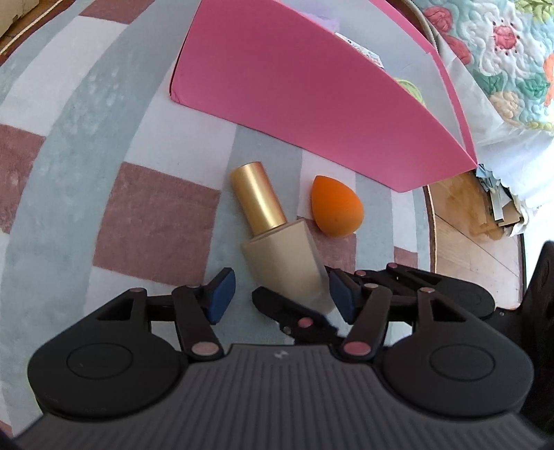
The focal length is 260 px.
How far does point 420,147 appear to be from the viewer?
0.648ft

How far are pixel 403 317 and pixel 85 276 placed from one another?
0.160m

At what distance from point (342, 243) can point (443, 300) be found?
0.144m

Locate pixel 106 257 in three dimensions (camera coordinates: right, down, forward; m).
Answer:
(-0.099, 0.025, 0.122)

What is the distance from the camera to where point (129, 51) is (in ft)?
0.512

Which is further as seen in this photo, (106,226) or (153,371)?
(106,226)

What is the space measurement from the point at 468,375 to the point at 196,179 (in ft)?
0.565

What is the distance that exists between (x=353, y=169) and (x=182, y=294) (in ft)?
0.682

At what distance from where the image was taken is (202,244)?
156 mm

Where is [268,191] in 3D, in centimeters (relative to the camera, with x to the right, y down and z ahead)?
(-0.7, -1.3, 16.0)

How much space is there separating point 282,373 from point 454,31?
42.2 centimetres

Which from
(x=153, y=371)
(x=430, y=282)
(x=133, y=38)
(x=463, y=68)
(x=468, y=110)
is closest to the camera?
(x=153, y=371)

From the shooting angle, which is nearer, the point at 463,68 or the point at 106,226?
the point at 106,226

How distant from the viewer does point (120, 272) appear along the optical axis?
0.409ft

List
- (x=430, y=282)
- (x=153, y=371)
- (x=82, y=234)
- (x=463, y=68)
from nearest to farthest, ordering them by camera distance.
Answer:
1. (x=153, y=371)
2. (x=82, y=234)
3. (x=430, y=282)
4. (x=463, y=68)

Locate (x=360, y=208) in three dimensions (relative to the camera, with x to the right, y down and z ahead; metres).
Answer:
(0.064, -0.004, 0.194)

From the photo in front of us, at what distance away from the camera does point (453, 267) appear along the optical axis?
356 mm

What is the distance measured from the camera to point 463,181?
19.59 inches

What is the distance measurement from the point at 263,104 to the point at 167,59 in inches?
3.84

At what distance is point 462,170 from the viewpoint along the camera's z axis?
0.220 meters

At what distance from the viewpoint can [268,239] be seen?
14.3cm

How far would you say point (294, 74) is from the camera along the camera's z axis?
0.142 m

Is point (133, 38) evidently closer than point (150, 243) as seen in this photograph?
No
